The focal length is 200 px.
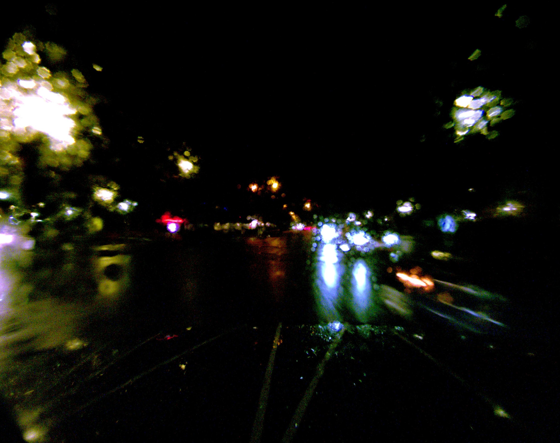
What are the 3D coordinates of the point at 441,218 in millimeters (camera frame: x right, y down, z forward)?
(53329, -1777, 65334)

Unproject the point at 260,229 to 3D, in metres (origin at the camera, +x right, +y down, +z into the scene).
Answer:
(-3.23, 0.86, 30.00)

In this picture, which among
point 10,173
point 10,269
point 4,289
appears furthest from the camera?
point 10,173

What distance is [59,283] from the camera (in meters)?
6.14

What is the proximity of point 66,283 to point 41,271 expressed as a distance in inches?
144

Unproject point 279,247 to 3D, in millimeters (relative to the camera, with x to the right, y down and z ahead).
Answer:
(-116, 1681, 13627)

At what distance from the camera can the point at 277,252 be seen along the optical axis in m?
10.6

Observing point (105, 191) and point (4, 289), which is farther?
point (105, 191)

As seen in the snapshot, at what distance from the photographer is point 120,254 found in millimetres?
11271

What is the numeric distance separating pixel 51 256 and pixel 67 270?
242 inches

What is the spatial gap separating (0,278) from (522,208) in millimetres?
94682

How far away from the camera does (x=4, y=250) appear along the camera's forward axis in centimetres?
1489

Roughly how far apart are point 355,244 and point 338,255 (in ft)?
3.24

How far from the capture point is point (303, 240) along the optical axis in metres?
18.9

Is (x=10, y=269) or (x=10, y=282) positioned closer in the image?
(x=10, y=282)

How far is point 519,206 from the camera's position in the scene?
57513mm

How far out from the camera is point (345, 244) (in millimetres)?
10693

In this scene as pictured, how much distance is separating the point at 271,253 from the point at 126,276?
252 inches

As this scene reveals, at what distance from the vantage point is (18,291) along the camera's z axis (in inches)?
214

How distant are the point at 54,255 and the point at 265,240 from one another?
15.0m

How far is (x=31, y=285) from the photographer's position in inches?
234

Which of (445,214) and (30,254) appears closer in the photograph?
(30,254)

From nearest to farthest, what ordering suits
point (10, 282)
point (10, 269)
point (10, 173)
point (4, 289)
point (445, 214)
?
point (4, 289)
point (10, 282)
point (10, 269)
point (10, 173)
point (445, 214)
